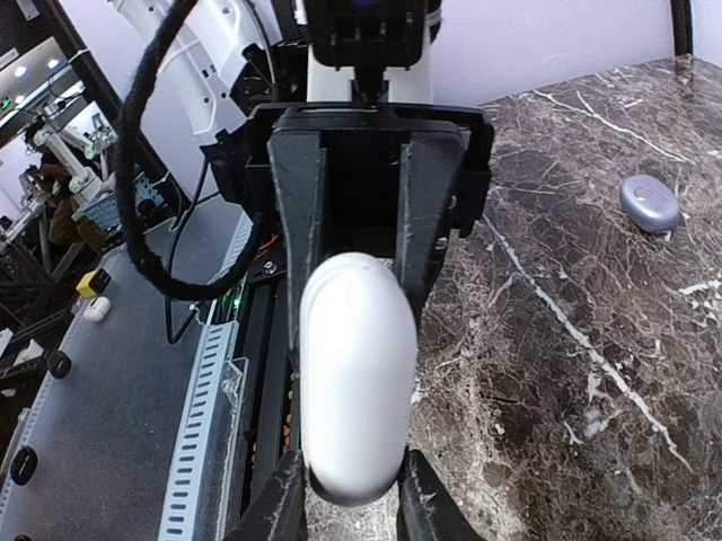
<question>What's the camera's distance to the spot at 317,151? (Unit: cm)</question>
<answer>around 12.5cm</answer>
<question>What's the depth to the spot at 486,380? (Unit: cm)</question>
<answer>around 23.9cm</answer>
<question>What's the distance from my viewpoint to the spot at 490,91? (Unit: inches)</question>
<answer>around 22.0in</answer>
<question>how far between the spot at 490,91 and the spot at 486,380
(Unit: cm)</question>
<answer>around 50.6cm</answer>
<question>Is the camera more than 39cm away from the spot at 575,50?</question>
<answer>yes</answer>
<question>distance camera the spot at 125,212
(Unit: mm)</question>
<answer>around 102mm</answer>
